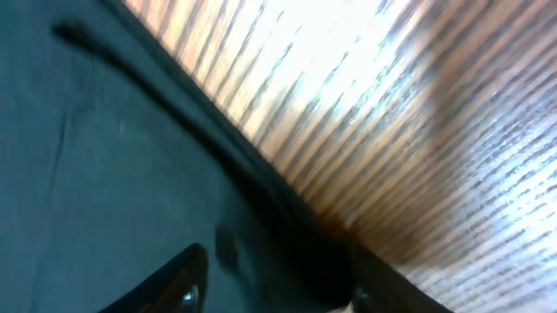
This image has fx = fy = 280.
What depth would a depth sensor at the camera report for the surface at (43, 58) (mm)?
108 millimetres
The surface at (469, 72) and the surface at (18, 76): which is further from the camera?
the surface at (18, 76)
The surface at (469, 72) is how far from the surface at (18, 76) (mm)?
162 millimetres
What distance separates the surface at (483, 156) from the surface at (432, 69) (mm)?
25 millimetres
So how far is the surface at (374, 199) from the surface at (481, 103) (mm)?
37 millimetres
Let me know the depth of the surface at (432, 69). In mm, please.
68 millimetres
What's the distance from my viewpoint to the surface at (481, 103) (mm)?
66 millimetres
